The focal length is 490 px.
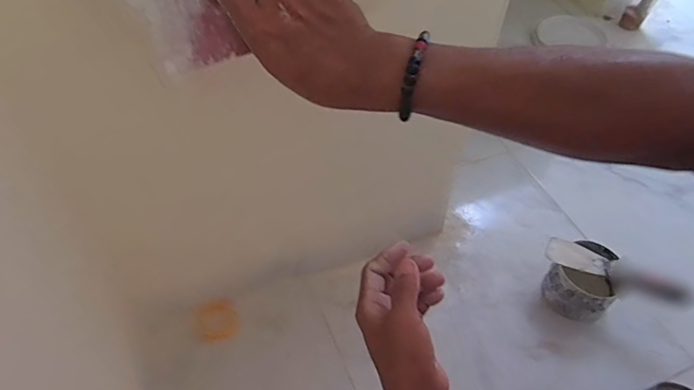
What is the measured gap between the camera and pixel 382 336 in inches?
15.27

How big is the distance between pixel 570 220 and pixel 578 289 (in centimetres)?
22.1

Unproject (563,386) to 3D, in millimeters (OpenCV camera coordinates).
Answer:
(308, 272, 689)

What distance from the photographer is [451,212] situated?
0.885 meters

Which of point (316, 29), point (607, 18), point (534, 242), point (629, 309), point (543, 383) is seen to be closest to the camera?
point (316, 29)

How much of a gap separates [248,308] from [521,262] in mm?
465

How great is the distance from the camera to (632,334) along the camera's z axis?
2.500ft

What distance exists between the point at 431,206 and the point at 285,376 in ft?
1.210

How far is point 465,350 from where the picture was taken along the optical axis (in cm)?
73.0

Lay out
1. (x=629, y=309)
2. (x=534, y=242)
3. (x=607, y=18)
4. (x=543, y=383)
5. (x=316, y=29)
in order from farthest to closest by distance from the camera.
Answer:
(x=607, y=18) > (x=534, y=242) > (x=629, y=309) > (x=543, y=383) > (x=316, y=29)

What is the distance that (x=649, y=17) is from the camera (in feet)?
4.272

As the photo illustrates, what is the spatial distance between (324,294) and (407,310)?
414 millimetres

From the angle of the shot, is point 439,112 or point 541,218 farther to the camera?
point 541,218

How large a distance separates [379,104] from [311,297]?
49.1 cm

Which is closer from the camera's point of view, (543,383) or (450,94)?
(450,94)

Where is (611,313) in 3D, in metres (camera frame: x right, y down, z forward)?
(0.427, 0.192, 0.783)

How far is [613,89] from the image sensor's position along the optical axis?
302 millimetres

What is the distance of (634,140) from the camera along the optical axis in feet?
1.039

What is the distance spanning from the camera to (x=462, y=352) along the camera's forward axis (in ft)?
2.391

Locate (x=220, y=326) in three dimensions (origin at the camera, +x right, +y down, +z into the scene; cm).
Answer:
(-18.1, 19.0, 70.8)

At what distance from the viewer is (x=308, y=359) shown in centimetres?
73.7

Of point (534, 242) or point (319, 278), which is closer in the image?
point (319, 278)

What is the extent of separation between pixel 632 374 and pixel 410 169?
1.509ft
